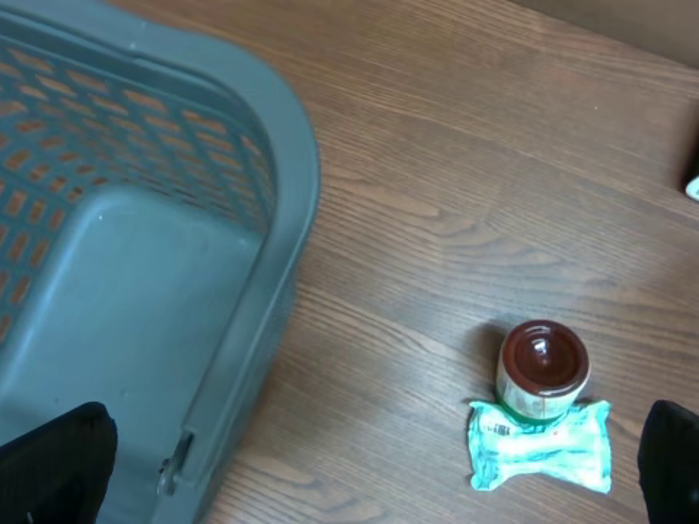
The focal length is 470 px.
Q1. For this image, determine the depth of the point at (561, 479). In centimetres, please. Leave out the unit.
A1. 42.6

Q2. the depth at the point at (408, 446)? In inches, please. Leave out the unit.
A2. 17.2

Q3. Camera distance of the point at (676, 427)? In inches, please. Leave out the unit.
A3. 3.2

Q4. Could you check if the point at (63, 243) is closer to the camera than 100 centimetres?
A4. yes

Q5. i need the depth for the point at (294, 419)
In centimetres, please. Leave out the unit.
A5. 44.6

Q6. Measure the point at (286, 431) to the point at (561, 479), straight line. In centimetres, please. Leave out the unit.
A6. 25.8

